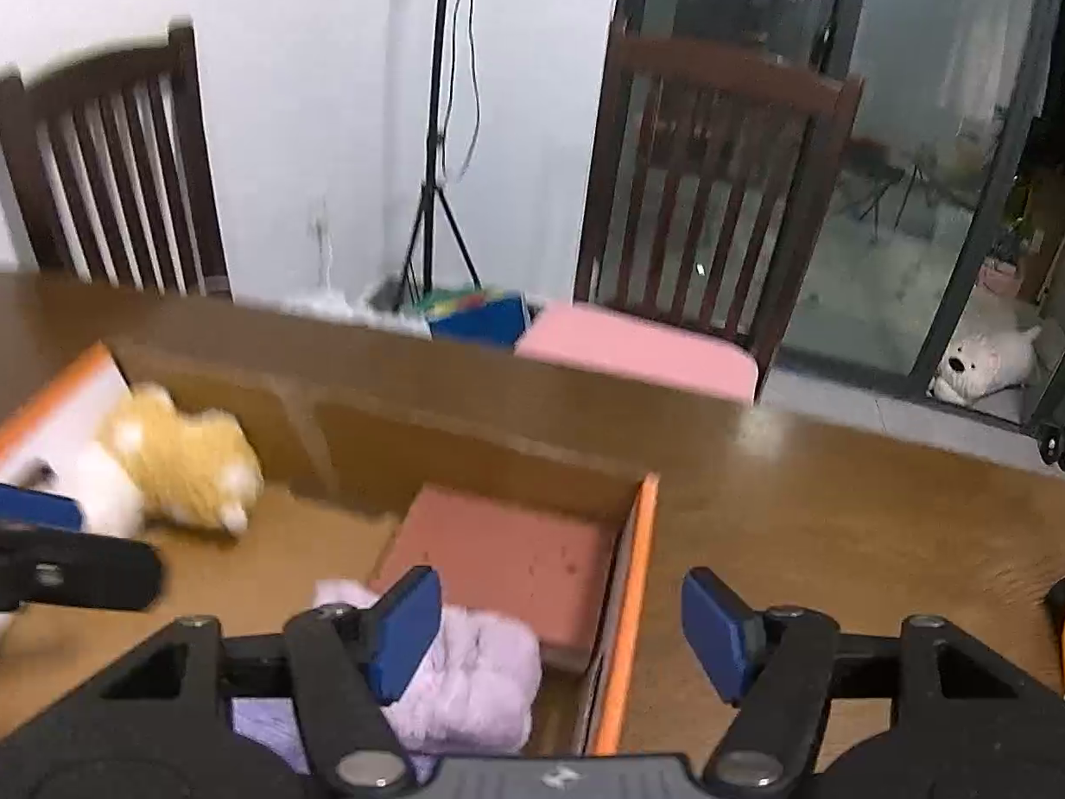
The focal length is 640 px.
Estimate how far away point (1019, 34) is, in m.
1.18
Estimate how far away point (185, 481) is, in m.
0.28
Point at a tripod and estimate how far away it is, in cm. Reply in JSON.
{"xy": [436, 65], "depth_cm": 132.4}
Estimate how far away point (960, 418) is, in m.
1.91
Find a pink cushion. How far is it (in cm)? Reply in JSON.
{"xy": [640, 351], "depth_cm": 100.3}
